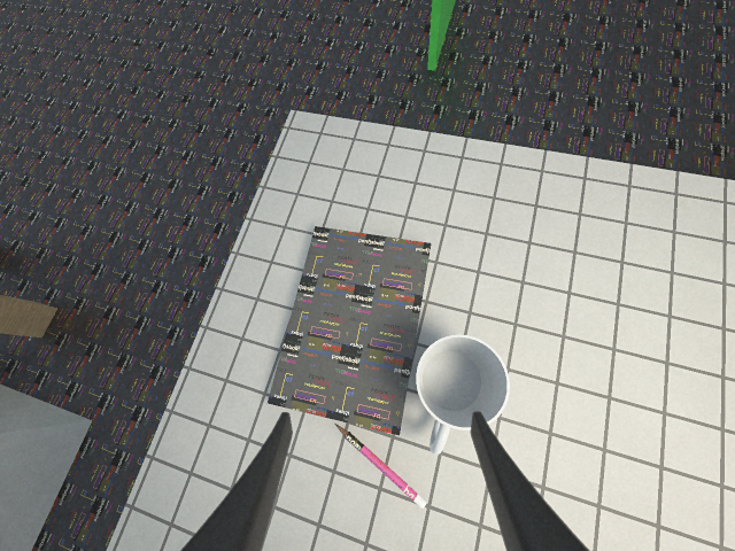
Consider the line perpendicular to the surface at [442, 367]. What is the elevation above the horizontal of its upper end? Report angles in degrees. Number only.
90
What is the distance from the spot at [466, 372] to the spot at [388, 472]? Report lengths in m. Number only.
0.138
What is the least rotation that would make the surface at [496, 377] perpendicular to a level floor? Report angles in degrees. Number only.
4
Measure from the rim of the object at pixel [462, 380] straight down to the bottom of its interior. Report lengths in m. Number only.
0.077
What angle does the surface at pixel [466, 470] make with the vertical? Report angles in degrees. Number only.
90
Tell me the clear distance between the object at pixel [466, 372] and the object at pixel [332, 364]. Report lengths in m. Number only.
0.011
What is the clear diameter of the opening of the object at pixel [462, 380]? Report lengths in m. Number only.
0.080
